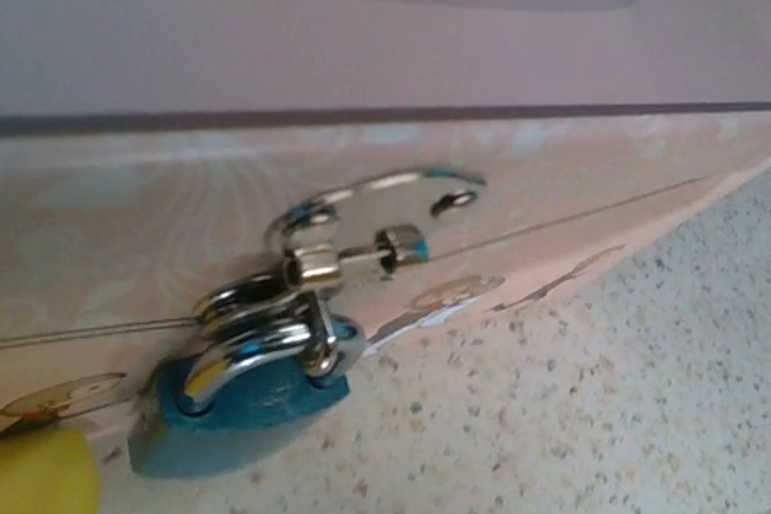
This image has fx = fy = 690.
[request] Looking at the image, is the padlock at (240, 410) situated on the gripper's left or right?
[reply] left
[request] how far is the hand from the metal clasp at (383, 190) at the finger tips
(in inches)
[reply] 1.8 inches
